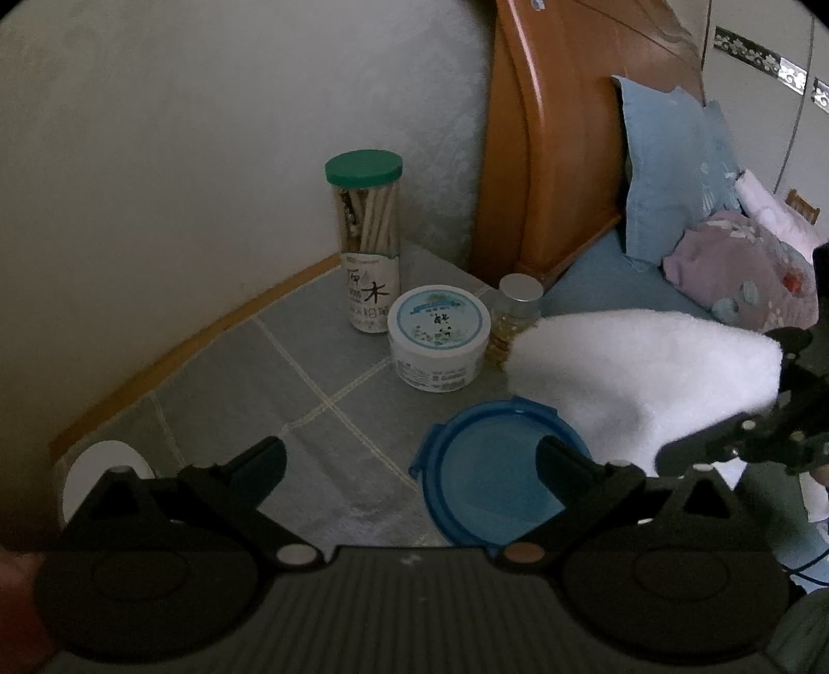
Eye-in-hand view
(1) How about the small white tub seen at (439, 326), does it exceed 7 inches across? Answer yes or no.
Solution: no
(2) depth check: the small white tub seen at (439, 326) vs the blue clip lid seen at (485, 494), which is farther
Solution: small white tub
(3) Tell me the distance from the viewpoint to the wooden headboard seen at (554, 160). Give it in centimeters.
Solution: 42.3
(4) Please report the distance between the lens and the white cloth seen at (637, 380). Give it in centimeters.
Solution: 15.4
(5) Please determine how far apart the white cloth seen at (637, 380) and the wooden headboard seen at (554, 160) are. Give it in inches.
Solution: 14.8
